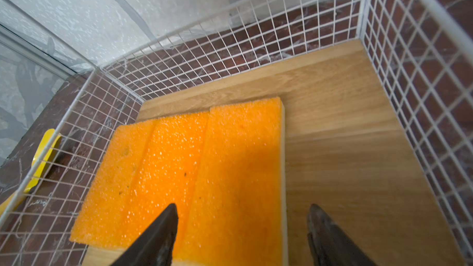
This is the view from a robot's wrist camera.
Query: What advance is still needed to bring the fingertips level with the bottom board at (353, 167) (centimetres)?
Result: 3
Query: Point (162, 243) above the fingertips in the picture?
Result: no
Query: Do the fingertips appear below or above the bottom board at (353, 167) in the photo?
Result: below
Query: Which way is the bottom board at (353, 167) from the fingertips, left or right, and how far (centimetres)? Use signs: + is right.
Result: 8
